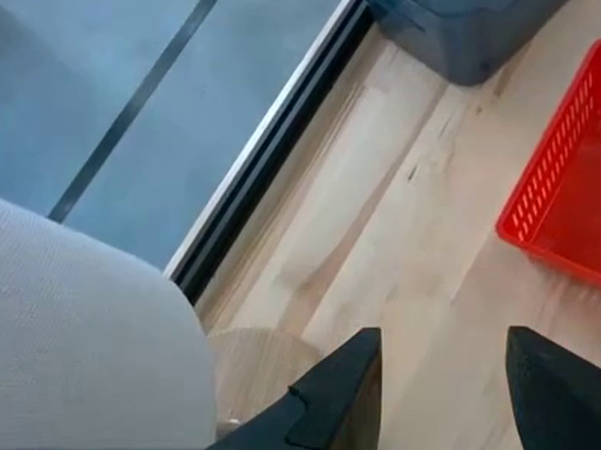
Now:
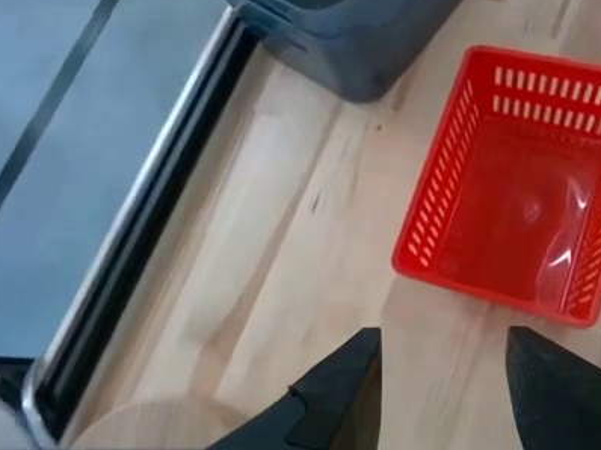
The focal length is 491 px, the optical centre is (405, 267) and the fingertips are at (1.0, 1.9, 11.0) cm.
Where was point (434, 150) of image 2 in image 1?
[548, 133]
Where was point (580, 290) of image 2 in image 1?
out of view
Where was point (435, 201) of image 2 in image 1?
[541, 180]
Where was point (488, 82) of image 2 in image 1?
out of view
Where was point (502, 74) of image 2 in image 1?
out of view
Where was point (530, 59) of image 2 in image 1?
out of view
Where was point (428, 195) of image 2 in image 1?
[537, 173]
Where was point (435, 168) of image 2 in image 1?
[547, 149]
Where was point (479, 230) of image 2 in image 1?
[577, 216]
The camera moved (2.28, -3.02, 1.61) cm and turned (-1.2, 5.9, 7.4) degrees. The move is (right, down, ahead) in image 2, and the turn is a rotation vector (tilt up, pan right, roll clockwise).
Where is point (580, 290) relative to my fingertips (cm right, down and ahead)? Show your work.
Same point in image 1: out of view, so can't triangulate
Estimated depth ≈ 27.9 cm
Right of the camera = (x − centre x) × depth / focal length = (580 − 405) × 27.9 / 491 = 9.9 cm
Down from the camera = (y − centre y) × depth / focal length = (290 − 267) × 27.9 / 491 = 1.3 cm
Offset = (right, down, depth) − fingertips = (9.9, 1.3, 27.9) − (1.0, 1.9, 11.0) = (8.9, -0.6, 16.9) cm
Between the fingers? no
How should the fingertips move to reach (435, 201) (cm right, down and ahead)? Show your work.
Same point in image 1: (541, 180)
Lens distortion: small
With the camera's turn undone = (541, 180) rotated by (1.2, -5.9, -7.4) degrees = (476, 158)
Parallax in y = 158 − 201 = -43 px
Pixels from centre = 158 − 267 = -109 px
Depth = (focal length × move down − pixels from centre × move ahead) / parallax = (491 × (-3.02) − (-109) × 1.61) / (-43) = (-1482.82 − (-175.49)) / (-43) = -1307.33 / (-43) = 30.4 cm
Right of the camera = (x − centre x) × depth / focal length = (435 − 405) × 30.4 / 491 = 1.9 cm
Down from the camera = (y − centre y) × depth / focal length = (201 − 267) × 30.4 / 491 = -4.1 cm
Offset = (right, down, depth) − fingertips = (1.9, -4.1, 30.4) − (1.0, 1.9, 11.0) = (0.9, -6.0, 19.4) cm
Between the fingers? no
